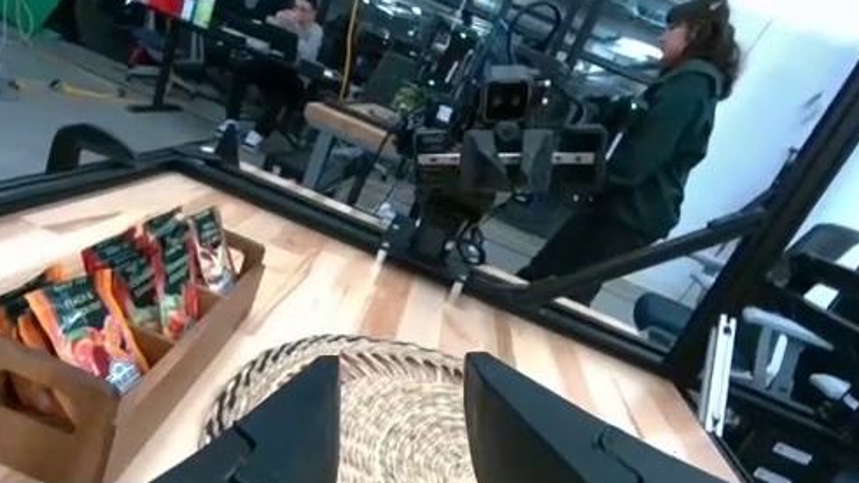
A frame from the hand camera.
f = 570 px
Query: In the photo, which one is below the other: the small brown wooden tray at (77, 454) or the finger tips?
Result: In the photo, the small brown wooden tray at (77, 454) is below the finger tips.
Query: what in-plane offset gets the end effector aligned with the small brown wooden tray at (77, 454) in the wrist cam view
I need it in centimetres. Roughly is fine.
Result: 14 cm to the left and 11 cm down, then it's aligned.
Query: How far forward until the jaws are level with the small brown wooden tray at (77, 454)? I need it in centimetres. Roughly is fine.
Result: Approx. 12 cm.
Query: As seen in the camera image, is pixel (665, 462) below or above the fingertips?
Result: Pixel (665, 462) appears below the fingertips in the camera image.
